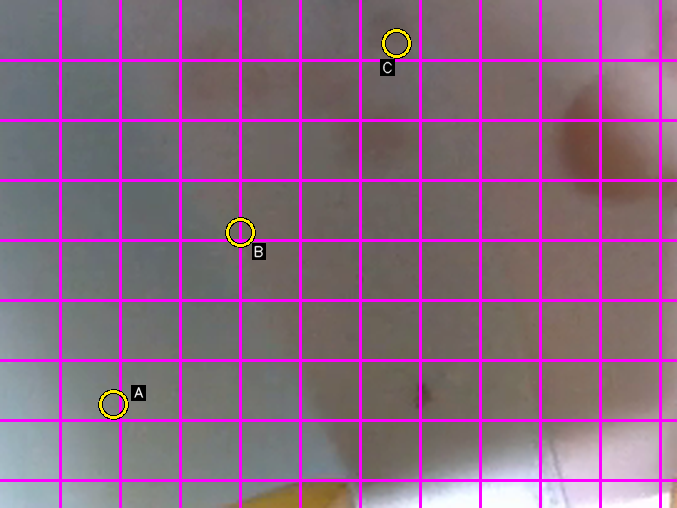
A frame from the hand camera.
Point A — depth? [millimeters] ~93 mm
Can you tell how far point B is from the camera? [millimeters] ~86 mm
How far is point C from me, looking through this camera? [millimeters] ~80 mm
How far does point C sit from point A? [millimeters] ~42 mm
